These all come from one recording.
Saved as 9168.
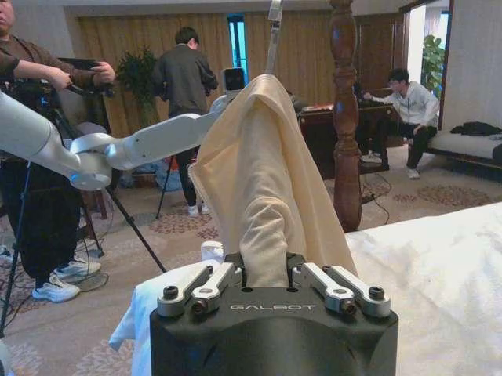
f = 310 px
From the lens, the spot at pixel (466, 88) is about 376 centimeters away.
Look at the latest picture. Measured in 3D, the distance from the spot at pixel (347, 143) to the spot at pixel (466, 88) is 379 centimeters.
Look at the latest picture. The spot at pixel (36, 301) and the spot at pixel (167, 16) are 409 centimeters apart.
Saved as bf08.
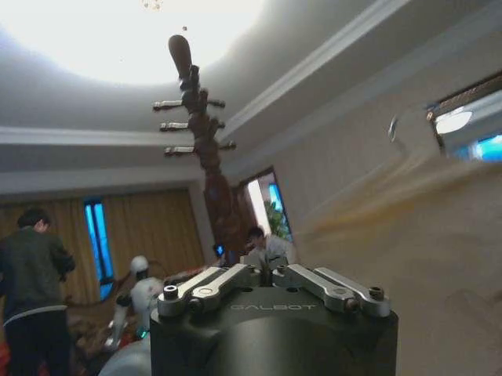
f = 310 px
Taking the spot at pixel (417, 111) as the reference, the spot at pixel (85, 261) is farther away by 105 centimeters.
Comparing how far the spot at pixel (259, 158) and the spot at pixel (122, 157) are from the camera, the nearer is the spot at pixel (122, 157).
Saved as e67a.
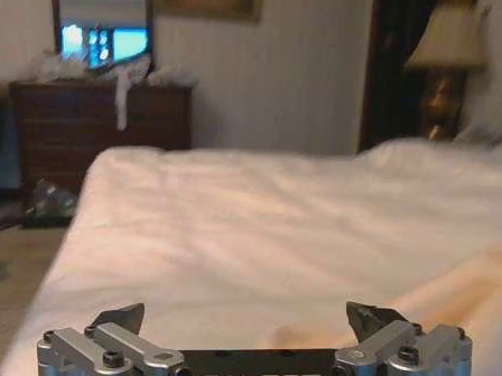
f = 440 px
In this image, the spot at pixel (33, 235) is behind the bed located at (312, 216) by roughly 166 centimeters.
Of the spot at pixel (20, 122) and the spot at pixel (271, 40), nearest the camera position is the spot at pixel (20, 122).
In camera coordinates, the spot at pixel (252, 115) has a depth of 372 centimeters.
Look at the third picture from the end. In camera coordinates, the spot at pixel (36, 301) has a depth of 179 centimeters.
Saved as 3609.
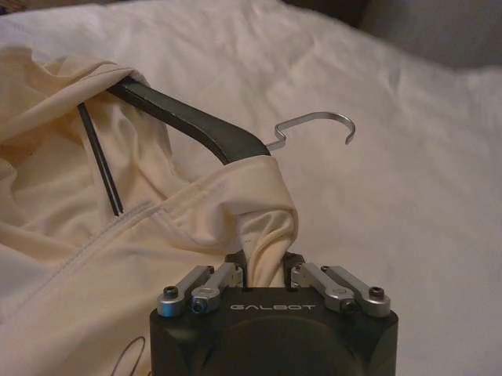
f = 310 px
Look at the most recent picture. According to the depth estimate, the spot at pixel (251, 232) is 21 centimeters from the camera.
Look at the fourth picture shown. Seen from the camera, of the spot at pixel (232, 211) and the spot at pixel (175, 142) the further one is the spot at pixel (175, 142).
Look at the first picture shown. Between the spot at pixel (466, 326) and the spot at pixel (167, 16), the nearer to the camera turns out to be the spot at pixel (466, 326).
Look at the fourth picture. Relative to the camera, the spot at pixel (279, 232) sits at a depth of 20 centimeters.
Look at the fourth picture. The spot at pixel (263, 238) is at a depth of 20 centimeters.
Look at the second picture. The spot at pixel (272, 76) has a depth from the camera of 325 centimeters.
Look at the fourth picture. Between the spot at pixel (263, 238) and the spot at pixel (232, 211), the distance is 3 centimeters.
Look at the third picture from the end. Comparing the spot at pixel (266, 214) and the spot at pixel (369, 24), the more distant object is the spot at pixel (266, 214).
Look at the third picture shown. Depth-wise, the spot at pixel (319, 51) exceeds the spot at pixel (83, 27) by 60 centimeters.
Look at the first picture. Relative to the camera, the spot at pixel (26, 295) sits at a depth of 186 centimeters.
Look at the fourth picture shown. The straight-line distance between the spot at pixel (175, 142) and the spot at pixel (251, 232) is 23 centimeters.
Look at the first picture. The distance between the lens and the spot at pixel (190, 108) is 269 centimeters.
